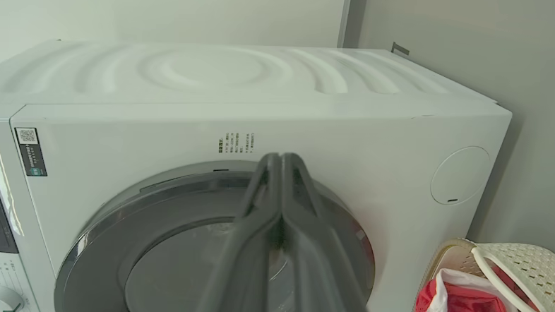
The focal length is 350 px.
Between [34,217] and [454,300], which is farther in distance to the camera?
[454,300]

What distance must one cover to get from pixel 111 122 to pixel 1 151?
107 mm

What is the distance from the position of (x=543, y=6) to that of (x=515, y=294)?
330mm

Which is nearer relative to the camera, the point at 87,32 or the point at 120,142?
the point at 120,142

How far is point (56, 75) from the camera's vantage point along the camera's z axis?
1.300 ft

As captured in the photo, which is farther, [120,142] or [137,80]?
[137,80]

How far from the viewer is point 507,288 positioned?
36.5 cm

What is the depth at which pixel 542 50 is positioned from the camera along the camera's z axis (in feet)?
1.329

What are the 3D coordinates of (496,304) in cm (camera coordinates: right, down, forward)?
(26.3, 17.9, 43.2)

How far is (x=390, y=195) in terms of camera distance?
43.8 cm

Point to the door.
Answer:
[199,274]

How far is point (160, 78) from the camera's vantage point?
1.337ft

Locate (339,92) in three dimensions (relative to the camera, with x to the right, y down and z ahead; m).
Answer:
(0.075, -0.077, 0.420)

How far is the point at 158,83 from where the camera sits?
15.53 inches

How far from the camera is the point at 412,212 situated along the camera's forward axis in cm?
46.6

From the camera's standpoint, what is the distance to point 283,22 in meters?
0.877

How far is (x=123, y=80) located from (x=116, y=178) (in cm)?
12.8

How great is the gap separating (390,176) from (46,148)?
0.367 metres
